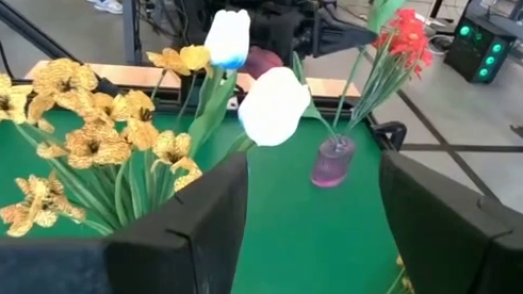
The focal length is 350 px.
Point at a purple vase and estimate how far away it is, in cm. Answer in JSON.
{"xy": [333, 163], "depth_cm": 54.4}
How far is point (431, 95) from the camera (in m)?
2.825
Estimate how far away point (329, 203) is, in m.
0.543
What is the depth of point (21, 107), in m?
0.194
